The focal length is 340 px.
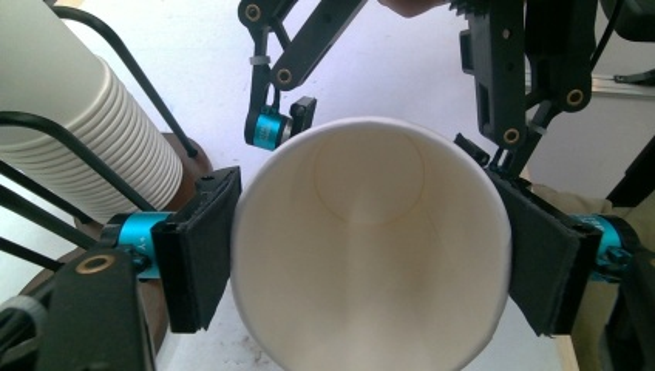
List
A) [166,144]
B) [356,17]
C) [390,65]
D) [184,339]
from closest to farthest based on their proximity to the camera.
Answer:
[184,339]
[166,144]
[390,65]
[356,17]

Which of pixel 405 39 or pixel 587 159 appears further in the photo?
pixel 587 159

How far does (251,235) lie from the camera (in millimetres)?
92

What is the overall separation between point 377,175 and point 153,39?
367 millimetres

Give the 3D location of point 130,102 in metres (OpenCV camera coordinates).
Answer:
(-0.122, -0.051, 0.207)

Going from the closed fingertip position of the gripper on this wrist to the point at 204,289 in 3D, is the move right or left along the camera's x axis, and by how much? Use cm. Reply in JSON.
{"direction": "left", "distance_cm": 3.7}

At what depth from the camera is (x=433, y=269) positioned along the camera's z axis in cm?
11.0

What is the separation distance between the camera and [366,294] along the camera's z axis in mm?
116

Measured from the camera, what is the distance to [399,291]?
0.11m

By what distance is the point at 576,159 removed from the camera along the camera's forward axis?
1.12m

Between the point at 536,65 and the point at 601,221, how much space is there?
6.3cm

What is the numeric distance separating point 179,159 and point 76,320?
235mm

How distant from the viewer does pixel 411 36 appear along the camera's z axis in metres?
0.36

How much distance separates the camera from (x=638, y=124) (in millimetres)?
1170

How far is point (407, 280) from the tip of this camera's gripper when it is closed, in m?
0.03

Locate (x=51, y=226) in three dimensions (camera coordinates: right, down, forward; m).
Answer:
(-0.130, 0.019, 0.157)

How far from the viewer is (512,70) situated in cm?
10.6

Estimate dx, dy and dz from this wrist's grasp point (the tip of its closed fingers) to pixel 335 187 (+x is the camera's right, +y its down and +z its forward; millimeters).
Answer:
(-6, -6, 42)

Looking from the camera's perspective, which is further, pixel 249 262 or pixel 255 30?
pixel 255 30

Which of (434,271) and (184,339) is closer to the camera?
(434,271)

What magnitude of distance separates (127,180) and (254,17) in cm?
14.9

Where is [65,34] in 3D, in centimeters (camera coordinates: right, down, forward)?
(-13.2, -7.6, 16.7)

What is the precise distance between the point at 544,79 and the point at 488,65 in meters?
0.02

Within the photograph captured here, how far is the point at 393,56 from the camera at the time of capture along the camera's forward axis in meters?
0.34

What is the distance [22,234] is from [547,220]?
1.144ft

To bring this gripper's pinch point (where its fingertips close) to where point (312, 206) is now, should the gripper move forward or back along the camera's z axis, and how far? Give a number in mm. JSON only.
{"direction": "forward", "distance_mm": 30}

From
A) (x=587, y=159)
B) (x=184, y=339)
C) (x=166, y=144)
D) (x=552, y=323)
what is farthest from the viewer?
(x=587, y=159)
